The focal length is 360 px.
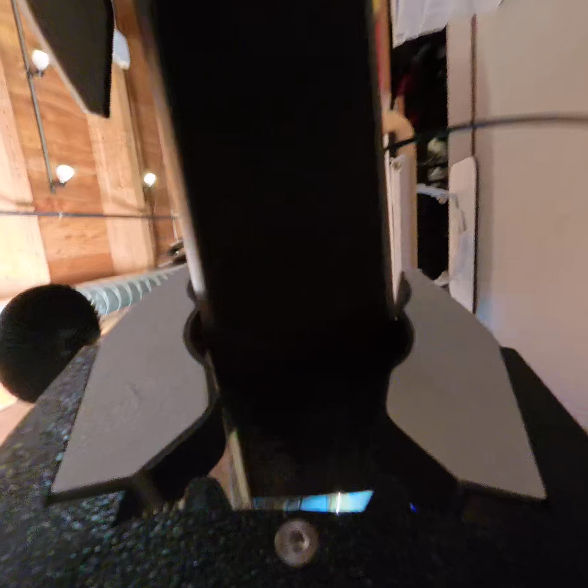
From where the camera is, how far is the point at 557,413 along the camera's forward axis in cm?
7.0

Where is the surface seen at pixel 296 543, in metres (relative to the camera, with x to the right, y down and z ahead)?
(0.000, 0.036, 0.051)

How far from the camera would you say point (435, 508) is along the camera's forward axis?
66 mm

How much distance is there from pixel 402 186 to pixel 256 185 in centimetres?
40.6

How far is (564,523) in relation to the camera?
2.11 inches

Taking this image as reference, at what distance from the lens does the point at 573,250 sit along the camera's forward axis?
0.790 ft

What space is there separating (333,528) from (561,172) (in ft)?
0.987

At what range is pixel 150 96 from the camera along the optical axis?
4.392 m

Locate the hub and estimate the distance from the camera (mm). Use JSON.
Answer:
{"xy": [279, 149], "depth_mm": 80}

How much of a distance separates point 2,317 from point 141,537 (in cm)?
129.5

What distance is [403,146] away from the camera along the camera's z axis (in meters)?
0.447

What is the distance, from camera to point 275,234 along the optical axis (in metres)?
0.085

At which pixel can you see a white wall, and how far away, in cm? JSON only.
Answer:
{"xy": [587, 103], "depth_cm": 21.9}

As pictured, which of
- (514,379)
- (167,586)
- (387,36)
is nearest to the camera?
(167,586)

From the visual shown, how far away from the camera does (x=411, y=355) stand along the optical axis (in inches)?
3.32

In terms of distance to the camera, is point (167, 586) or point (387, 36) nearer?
point (167, 586)

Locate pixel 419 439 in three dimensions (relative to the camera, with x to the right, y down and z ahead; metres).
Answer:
(0.023, 0.027, 0.066)

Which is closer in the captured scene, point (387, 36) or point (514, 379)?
point (514, 379)

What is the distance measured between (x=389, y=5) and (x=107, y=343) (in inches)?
77.58
